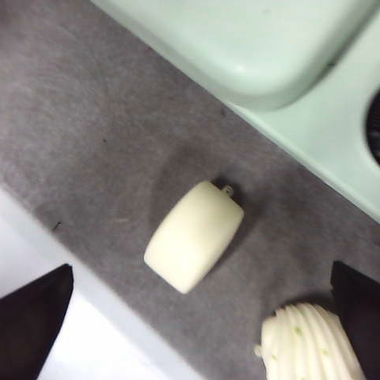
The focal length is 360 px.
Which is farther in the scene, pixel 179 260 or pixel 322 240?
pixel 322 240

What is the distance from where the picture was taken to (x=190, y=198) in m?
0.201

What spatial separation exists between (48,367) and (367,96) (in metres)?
0.273

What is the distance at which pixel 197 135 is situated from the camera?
0.236 m

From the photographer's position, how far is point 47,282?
0.353 feet

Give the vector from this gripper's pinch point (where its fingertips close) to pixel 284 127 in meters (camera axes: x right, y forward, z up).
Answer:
(0.039, 0.044, 0.059)

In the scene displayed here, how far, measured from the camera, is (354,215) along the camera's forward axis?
0.210 meters

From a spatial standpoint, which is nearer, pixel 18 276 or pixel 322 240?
pixel 322 240

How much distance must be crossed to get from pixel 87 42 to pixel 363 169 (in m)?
0.205

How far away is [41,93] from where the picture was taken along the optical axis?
0.268 m

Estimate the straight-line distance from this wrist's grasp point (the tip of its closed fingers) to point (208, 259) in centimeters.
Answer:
6.9

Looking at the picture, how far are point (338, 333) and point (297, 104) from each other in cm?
12.3

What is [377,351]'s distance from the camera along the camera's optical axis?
9.4cm

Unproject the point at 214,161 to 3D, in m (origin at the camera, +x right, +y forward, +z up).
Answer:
(0.016, 0.233, 0.019)

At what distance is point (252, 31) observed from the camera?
14.0 centimetres

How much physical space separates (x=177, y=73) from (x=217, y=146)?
57mm

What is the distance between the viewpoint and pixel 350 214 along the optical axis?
0.690ft

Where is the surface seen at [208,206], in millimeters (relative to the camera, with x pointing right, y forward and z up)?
(10, 197, -9)

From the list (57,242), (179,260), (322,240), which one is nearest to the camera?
(179,260)

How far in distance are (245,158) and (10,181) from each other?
0.178 metres

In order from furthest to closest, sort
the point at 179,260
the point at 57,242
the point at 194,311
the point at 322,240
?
the point at 57,242 > the point at 194,311 > the point at 322,240 > the point at 179,260

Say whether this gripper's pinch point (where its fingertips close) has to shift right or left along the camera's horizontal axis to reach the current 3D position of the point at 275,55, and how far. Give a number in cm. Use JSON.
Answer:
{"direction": "right", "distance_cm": 2.9}

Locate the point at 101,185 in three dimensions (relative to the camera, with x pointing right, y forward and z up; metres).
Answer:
(-0.062, 0.254, 0.003)

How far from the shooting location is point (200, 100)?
0.773 ft

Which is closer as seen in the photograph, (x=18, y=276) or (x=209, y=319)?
(x=209, y=319)

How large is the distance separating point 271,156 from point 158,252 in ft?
0.300

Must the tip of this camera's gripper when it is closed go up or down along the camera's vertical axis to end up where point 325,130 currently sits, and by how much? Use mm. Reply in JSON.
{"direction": "up", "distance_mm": 57}
